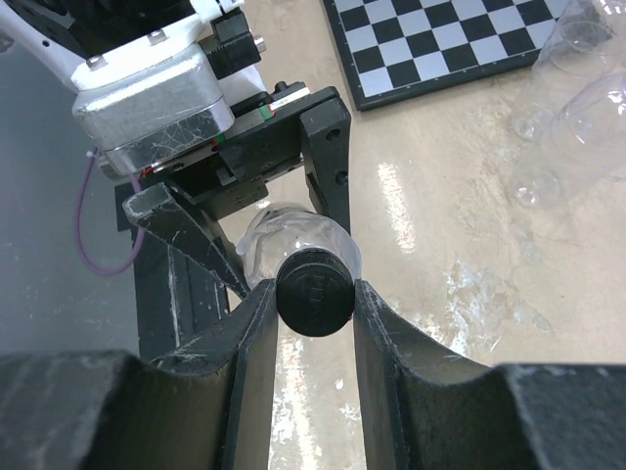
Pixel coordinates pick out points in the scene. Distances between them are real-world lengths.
measured distance the point at (x=17, y=201) to the point at (x=400, y=192): 517 millimetres.
the point at (x=407, y=80) distance from lens: 474 millimetres.
point-to-point distance the point at (x=436, y=360)–the point at (x=62, y=136): 635 millimetres.
range to the point at (x=436, y=360): 71 millimetres.
the point at (x=321, y=410) z-depth: 400 millimetres.
the point at (x=62, y=298) depth: 475 millimetres.
the point at (x=62, y=136) depth: 542 millimetres.
the point at (x=17, y=201) camera distance: 523 millimetres.
